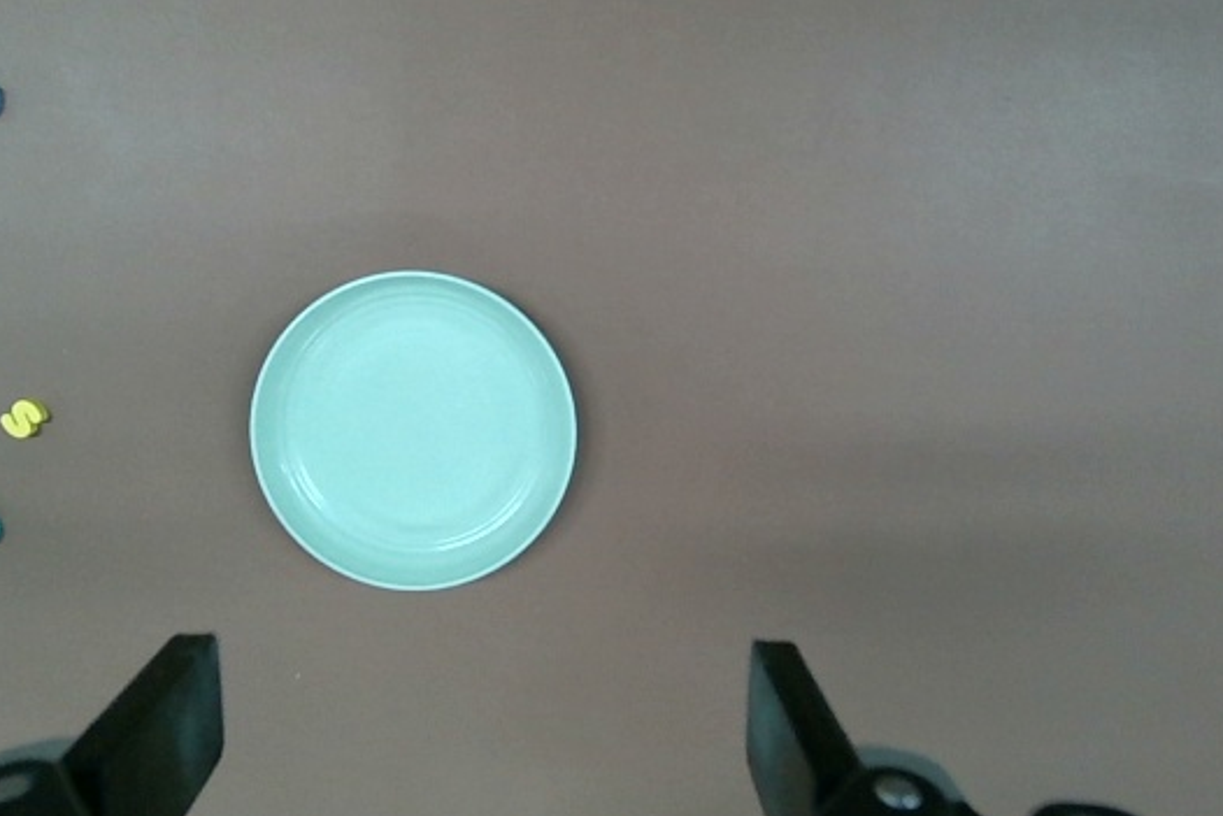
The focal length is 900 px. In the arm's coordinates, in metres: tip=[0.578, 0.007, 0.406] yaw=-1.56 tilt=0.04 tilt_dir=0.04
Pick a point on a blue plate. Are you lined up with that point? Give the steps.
Blue plate: pixel (415, 424)
Going straight down, the gripper lands at: (530, 382)
Error right in the image ≈ -0.072 m
Error up in the image ≈ -0.027 m
Image right, in the arm's axes = (cos(yaw), sin(yaw)) = (cos(-1.56), sin(-1.56)) = (0.011, -1.000)
Image up, in the arm's axes = (-sin(yaw), cos(yaw)) = (1.000, 0.011)
Move = error right · image right + error up · image up = -0.072 · (0.011, -1.000) + (-0.027) · (1.000, 0.011) = (-0.028, 0.072) m
New position = tip + move = (0.578, 0.007) + (-0.028, 0.072) = (0.550, 0.079) m
Distance to move = √((-0.028)² + 0.072²) = 0.077 m
Lined up (within 0.02 m)? 0.077 ≥ 0.02, so no
